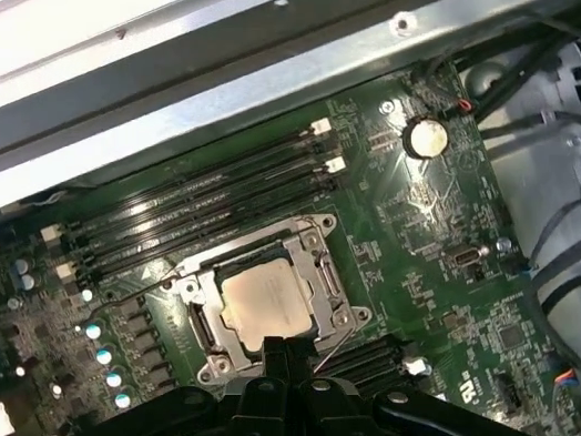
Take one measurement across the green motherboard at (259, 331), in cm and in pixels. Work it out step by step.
True size ≈ 28.6 cm
Edges: (31, 408), (516, 245)
Size in the image = √((516 - 31)² + (408 - 245)²) = 512 px
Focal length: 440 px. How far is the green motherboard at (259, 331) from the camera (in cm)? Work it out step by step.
Depth = focal length · true size / size in the image = 440 · 28.6 / 512 = 24.6 cm
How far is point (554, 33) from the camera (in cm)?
24.4
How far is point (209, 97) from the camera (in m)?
0.09
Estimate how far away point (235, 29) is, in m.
0.09
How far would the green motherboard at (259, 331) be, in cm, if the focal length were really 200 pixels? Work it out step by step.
Depth = focal length · true size / size in the image = 200 · 28.6 / 512 = 11.2 cm
